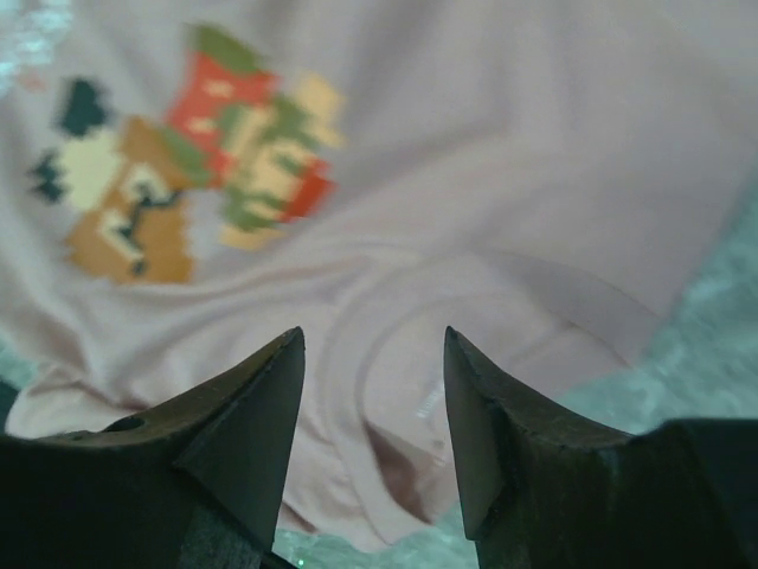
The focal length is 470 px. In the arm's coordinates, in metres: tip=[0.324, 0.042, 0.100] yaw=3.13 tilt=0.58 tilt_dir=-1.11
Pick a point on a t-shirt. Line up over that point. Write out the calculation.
T-shirt: pixel (372, 174)
Spot straight below the gripper: (429, 260)
Offset right in the image ≈ -0.027 m
Offset up in the image ≈ 0.040 m
Image right, in the arm's axes = (cos(yaw), sin(yaw)) = (cos(3.13), sin(3.13)) = (-1.000, 0.012)
Image up, in the arm's axes = (-sin(yaw), cos(yaw)) = (-0.012, -1.000)
Move = offset right * image right + offset up * image up = -0.027 * (-1.000, 0.012) + 0.040 * (-0.012, -1.000) = (0.027, -0.040) m
Target = tip + move = (0.324, 0.042) + (0.027, -0.040) = (0.351, 0.002) m
Distance to move = sqrt(0.027^2 + (-0.040)^2) = 0.048 m
Lined up before moving (within 0.02 m)? 0.048 >= 0.02, so no
